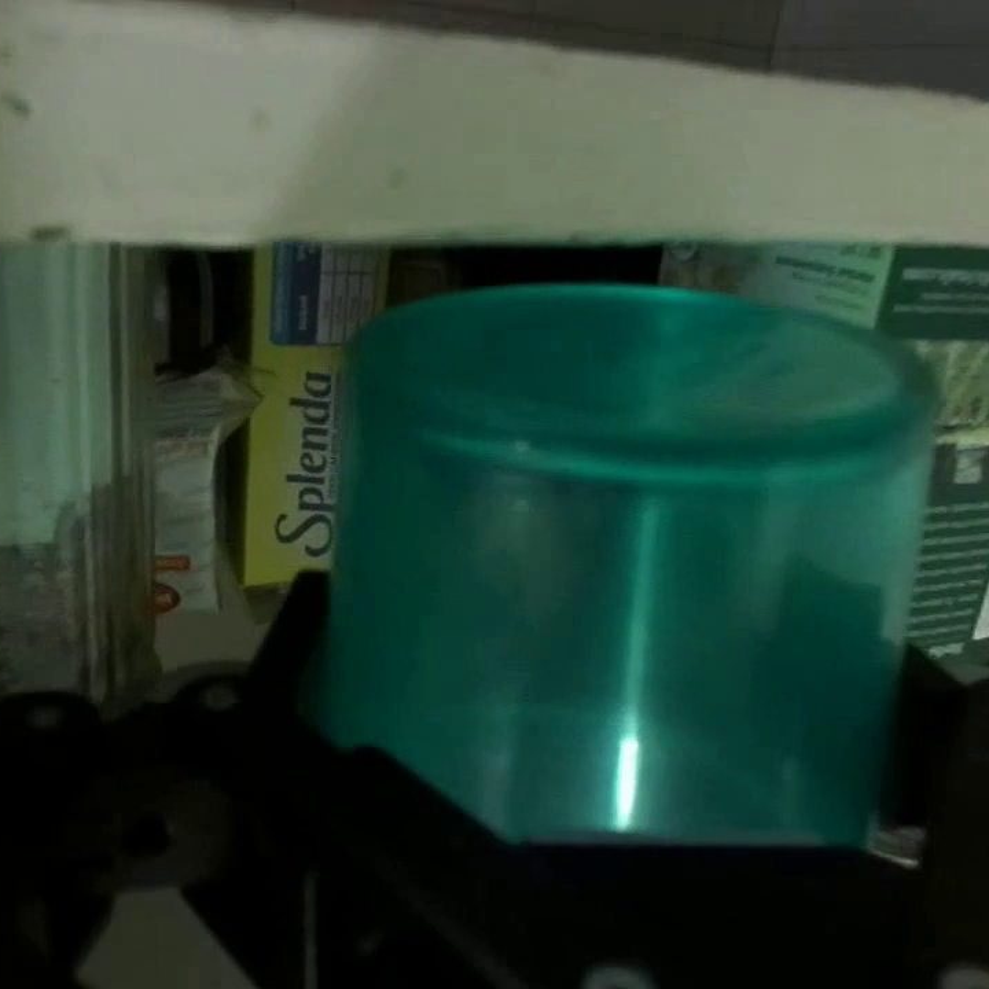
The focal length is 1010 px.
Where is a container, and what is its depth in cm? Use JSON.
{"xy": [636, 464], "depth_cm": 10.9}
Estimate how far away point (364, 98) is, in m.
0.10
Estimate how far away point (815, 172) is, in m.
0.14
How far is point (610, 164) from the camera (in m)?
0.12
